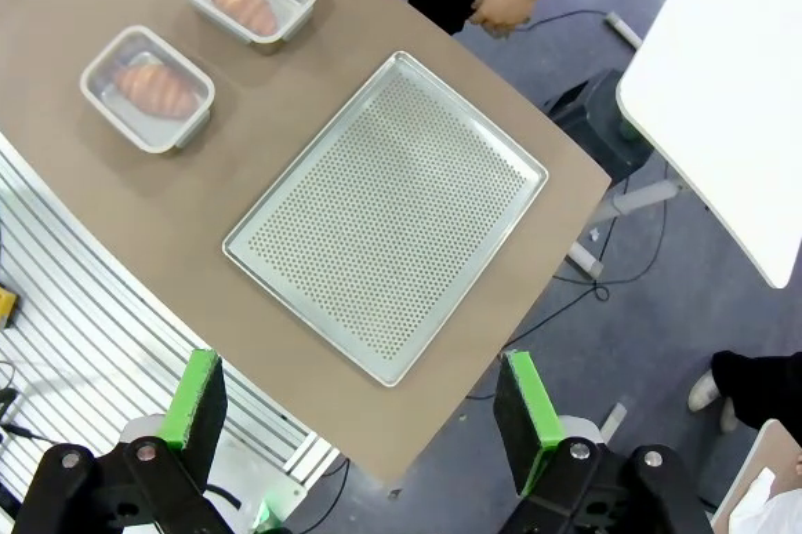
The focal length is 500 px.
How far is the golden croissant-shaped bread near column 242, row 3 from where the picture was taken?

Roughly 68.3 cm.

the tray near column 377, row 231 broader than 20 cm

Yes.

Find the distance between the tray near column 377, row 231 and the camera.

Roughly 70.3 cm.

